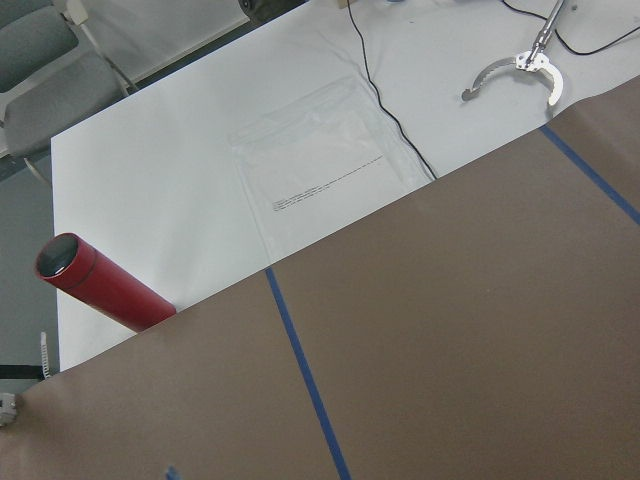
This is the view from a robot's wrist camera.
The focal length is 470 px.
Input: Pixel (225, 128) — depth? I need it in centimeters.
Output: approx. 94.2 cm
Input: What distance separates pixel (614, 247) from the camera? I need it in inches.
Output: approx. 19.8 in
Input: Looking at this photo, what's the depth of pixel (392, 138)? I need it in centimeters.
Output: approx. 80.7 cm
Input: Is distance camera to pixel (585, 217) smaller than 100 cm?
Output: yes
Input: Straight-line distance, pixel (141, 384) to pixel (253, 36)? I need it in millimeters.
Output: approx. 827 mm
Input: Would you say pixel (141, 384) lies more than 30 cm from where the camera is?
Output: yes
